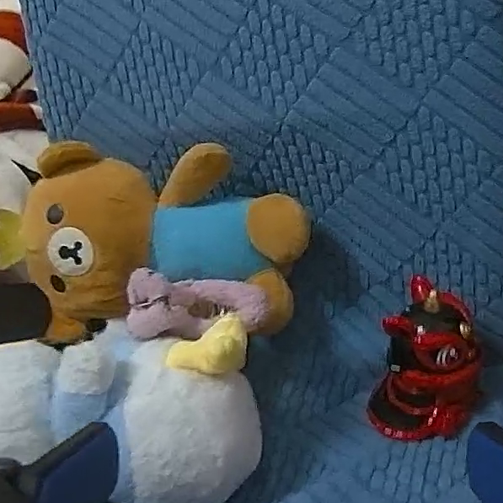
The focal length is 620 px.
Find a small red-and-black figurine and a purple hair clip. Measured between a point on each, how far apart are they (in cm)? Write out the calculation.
Small red-and-black figurine: at (425, 393), depth: about 36.4 cm
Purple hair clip: at (163, 306), depth: about 35.3 cm
Gap in the image plane: about 16.3 cm
Depth gap = 36.4 - 35.3 = 1.1 cm
Straight-line distance = sqrt(gap in the image plane^2 + depth gap^2) = sqrt(16.3^2 + 1.1^2) = 16.3 cm
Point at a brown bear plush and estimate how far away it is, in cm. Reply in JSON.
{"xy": [93, 222], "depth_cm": 39.7}
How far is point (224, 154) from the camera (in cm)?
40.8
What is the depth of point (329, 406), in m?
0.408
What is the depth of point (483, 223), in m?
0.387
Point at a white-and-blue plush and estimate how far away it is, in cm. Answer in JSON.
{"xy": [187, 431], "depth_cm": 30.7}
